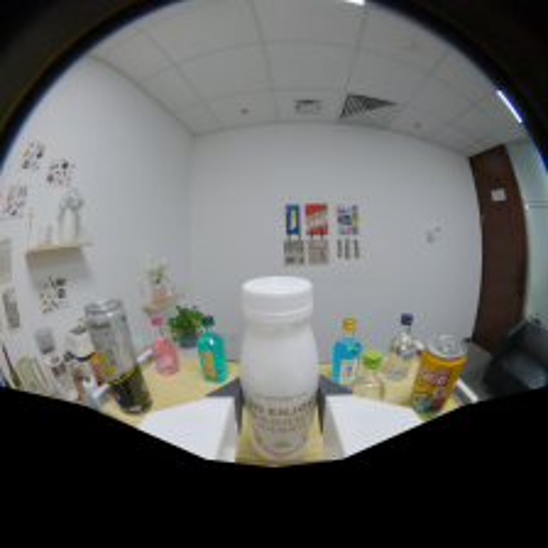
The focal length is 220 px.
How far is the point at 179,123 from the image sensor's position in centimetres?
153.4

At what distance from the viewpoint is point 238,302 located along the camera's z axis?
81.69 inches

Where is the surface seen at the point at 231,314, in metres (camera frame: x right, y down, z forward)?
(-0.432, 0.392, 2.100)

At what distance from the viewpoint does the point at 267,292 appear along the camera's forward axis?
0.294 ft

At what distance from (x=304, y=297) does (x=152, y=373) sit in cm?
33.1

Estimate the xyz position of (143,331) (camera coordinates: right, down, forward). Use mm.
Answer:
(-906, 388, 1243)

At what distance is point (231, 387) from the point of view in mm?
108

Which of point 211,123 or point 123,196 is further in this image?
point 211,123

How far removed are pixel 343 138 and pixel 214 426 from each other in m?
2.348

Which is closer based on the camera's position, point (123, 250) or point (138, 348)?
point (138, 348)

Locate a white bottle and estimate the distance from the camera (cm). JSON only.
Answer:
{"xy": [280, 368], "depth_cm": 9.3}

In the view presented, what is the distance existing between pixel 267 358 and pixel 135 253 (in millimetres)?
1451

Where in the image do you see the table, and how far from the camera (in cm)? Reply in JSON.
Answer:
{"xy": [184, 390], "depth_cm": 25.7}

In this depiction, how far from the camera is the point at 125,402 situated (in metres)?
0.172

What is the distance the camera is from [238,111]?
153.0 cm

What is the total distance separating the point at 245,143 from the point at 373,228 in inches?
60.11

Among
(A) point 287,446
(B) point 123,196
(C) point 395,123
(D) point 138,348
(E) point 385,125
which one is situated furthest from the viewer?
(E) point 385,125

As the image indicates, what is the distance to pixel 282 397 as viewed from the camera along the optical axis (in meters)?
0.094

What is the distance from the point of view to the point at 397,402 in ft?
0.662
